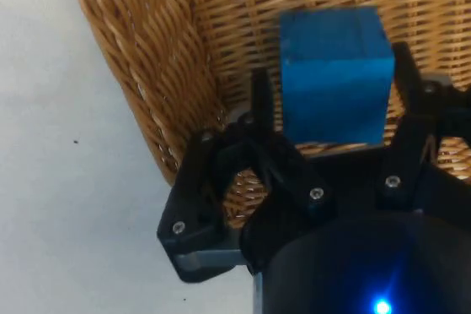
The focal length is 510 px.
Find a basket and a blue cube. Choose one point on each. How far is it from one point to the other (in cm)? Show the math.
Basket: at (182, 9), depth ≈ 25.9 cm
Blue cube: at (338, 61), depth ≈ 21.3 cm
Difference in the image plane ≈ 8.0 cm
Depth difference = 25.9 − 21.3 = 4.6 cm
Straight-line distance = √(difference in the image plane² + depth difference²) = √(8.0² + 4.6²) = 9.2 cm
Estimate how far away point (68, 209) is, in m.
0.38
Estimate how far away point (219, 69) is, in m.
0.29
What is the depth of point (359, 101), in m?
0.22
